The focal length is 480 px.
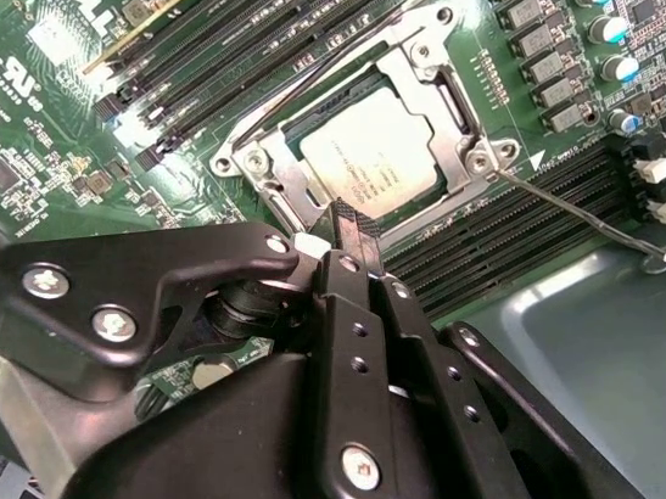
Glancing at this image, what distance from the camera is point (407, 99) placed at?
170 mm

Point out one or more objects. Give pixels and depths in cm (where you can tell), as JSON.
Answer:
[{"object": "thin wire locking lever", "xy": [565, 205]}, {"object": "cpu cover", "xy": [440, 83], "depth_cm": 17.4}]

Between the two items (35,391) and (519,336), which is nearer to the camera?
(35,391)

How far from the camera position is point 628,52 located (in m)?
0.17

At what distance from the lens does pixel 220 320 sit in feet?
0.37

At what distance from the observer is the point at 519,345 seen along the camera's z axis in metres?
0.20

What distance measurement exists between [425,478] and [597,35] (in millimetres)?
161

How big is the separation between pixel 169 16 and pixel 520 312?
0.18m

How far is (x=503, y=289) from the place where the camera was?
0.22 metres

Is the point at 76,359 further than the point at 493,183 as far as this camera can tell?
No

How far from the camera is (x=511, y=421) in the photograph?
0.10 meters

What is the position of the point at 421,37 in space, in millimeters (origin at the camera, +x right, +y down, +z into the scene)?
(30, -72, 164)

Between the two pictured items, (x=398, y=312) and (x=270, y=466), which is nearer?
(x=270, y=466)

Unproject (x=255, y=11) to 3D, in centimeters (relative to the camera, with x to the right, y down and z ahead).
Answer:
(-2.6, -7.8, 15.7)

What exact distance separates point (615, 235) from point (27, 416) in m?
0.21

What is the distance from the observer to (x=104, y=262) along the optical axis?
0.08m

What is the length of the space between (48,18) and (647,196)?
22.4cm

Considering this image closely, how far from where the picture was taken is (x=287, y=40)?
0.16 m
